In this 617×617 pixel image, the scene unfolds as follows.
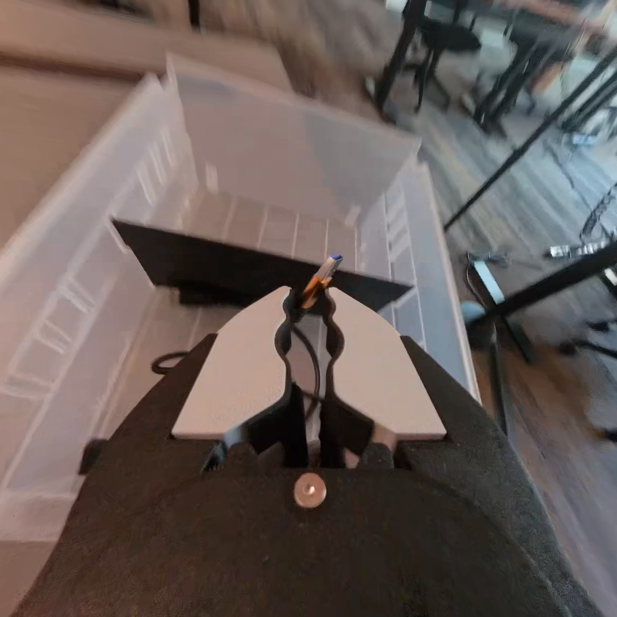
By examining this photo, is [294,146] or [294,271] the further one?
[294,146]

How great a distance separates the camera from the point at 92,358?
6.21 inches

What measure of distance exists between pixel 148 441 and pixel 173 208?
22.0 cm

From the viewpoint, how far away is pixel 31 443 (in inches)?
4.89

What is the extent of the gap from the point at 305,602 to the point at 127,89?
478mm

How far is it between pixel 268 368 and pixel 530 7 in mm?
2421

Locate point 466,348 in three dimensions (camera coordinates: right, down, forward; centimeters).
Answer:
(8.4, 2.1, 14.0)

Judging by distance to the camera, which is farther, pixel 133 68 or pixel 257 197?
pixel 133 68

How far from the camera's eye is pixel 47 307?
12.3 centimetres

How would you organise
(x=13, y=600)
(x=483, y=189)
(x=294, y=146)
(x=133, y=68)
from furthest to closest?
1. (x=483, y=189)
2. (x=133, y=68)
3. (x=294, y=146)
4. (x=13, y=600)

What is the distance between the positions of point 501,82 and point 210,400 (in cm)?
317.8

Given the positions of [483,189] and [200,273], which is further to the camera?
[483,189]

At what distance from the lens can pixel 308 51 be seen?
216.5 centimetres

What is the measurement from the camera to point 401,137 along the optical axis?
232 millimetres

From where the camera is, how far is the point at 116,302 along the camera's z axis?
0.17 metres

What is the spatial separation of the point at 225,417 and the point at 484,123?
3.17 metres

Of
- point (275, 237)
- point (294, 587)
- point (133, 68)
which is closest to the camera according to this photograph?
point (294, 587)

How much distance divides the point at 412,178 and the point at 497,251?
5.342 ft

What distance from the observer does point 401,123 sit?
198.4 cm

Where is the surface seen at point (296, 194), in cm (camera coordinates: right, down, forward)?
(-1.2, -12.2, 28.3)

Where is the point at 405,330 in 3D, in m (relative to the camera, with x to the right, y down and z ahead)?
(0.069, 0.016, 0.188)

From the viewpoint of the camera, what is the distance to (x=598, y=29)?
5.240 ft

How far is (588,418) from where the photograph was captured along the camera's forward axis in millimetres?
1171
